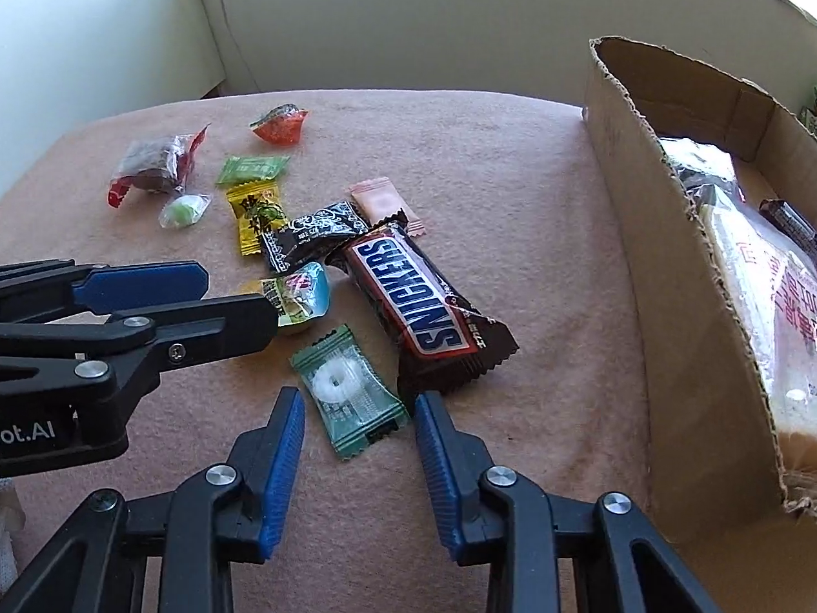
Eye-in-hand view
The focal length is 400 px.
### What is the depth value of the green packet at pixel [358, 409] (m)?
Depth: 0.127 m.

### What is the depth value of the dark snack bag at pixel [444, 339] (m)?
Depth: 0.124 m.

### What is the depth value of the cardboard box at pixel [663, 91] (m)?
Depth: 0.177 m.

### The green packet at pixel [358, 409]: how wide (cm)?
2.3 cm wide.

